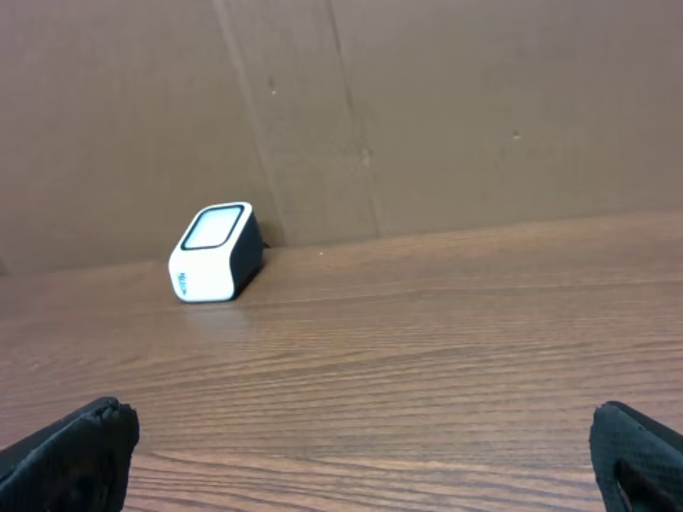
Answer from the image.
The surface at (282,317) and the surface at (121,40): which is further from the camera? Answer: The surface at (121,40).
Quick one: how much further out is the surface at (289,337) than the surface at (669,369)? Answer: 16.2 cm.
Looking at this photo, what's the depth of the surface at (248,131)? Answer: 64.5 cm.
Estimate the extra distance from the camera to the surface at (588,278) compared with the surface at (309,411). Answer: 7.1 cm.
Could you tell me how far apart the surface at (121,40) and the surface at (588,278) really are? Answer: 65.9 cm.
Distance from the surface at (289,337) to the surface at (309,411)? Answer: 11.7 cm.
